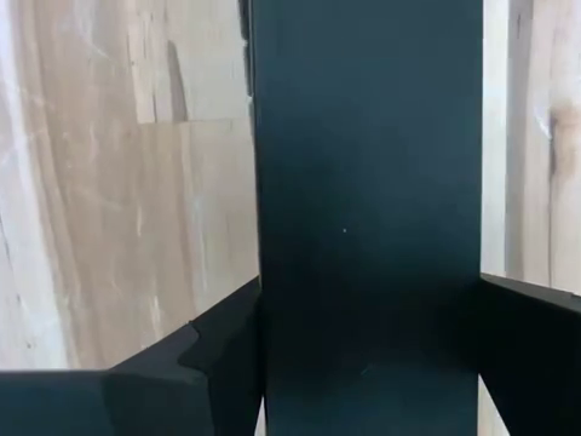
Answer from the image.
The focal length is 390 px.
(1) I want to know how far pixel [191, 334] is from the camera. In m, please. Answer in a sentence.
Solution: Pixel [191, 334] has a depth from the camera of 0.071 metres.
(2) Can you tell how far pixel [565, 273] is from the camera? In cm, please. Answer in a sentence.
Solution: The camera is separated from pixel [565, 273] by 14.5 centimetres.
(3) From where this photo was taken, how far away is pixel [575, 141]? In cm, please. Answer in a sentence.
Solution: The distance between the lens and pixel [575, 141] is 13.8 centimetres.
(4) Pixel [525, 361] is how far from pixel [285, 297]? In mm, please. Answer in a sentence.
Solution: A string stretched from pixel [285, 297] to pixel [525, 361] would measure 48 millimetres.
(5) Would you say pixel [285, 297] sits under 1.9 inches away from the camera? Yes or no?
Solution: No
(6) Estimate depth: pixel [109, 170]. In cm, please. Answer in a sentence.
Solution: The z-distance from the camera to pixel [109, 170] is 14.7 centimetres.
